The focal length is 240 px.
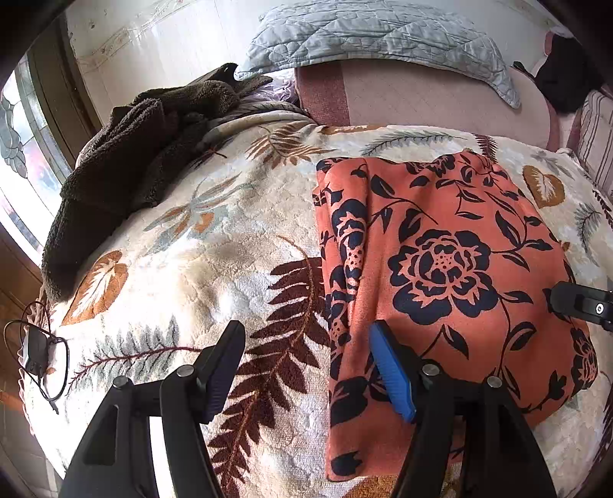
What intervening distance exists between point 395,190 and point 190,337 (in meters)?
0.196

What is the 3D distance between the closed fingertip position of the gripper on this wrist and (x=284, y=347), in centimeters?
4.3

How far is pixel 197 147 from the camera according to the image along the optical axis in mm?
377

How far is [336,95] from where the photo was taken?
1.319 feet

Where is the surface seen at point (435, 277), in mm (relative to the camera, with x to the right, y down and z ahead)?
(77, 9, 125)

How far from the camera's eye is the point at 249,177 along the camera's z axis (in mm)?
291

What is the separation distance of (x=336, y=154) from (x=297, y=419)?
0.339 metres

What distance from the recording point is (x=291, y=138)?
0.371m

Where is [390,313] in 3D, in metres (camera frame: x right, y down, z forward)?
(0.046, 0.027, 0.120)

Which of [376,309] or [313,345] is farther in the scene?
[313,345]

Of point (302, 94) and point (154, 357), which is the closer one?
point (154, 357)

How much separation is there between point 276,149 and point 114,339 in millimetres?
347

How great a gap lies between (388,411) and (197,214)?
0.288 m

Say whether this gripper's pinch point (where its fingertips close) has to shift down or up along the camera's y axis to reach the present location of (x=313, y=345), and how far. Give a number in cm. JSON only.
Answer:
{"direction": "down", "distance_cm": 2.4}

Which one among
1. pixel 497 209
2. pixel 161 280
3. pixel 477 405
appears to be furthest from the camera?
pixel 161 280

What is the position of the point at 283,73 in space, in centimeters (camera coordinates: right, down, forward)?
(-5.7, -49.2, 45.9)

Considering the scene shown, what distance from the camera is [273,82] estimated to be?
463 millimetres

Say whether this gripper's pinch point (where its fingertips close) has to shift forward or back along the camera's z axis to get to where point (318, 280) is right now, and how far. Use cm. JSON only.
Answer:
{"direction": "forward", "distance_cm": 6.3}

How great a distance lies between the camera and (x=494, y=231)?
136 mm

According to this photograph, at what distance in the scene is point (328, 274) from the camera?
0.491 feet

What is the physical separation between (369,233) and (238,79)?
43.6cm

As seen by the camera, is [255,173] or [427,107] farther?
[427,107]

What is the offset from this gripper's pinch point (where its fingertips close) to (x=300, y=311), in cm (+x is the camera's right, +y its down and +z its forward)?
(-0.3, 0.2, 4.8)

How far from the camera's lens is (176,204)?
11.85 inches

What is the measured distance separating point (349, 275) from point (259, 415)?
0.354ft

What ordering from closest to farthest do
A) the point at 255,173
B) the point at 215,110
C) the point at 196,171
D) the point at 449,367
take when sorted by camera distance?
the point at 449,367 < the point at 255,173 < the point at 196,171 < the point at 215,110

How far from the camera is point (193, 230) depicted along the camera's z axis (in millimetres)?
245
